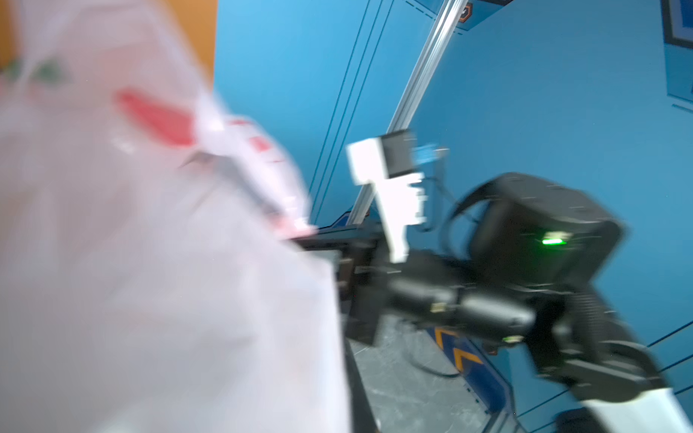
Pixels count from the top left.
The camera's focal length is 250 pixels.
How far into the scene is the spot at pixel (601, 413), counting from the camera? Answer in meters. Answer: It's 0.236 meters away.
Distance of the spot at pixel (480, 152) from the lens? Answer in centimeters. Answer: I'd estimate 70.4 centimeters.
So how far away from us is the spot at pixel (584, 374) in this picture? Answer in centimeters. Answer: That's 18.8 centimeters.
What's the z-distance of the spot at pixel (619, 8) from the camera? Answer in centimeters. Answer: Estimated at 49.1 centimeters.
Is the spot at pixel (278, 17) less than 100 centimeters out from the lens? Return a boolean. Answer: true
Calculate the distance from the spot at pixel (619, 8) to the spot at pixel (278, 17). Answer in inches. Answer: About 25.9 inches, straight-line.
